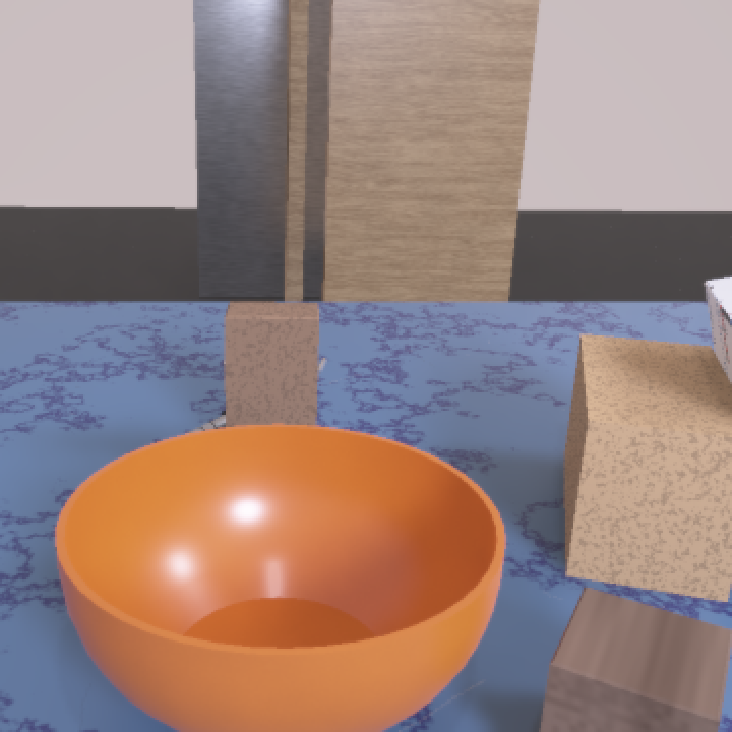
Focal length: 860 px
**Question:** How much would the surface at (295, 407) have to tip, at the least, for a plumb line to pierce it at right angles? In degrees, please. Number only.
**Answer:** 90

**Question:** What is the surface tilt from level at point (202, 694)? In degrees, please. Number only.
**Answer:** 83

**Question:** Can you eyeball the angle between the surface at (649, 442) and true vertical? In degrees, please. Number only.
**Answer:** 0

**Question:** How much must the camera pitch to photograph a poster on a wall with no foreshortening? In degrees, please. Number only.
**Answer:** 20

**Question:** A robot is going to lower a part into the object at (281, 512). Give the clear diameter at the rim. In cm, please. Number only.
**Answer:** 11.7

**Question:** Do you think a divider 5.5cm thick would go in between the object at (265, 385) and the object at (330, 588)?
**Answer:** yes

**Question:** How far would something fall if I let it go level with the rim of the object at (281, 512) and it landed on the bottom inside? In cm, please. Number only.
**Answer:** 5.0

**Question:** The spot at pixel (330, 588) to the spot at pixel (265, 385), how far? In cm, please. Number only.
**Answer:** 11.9

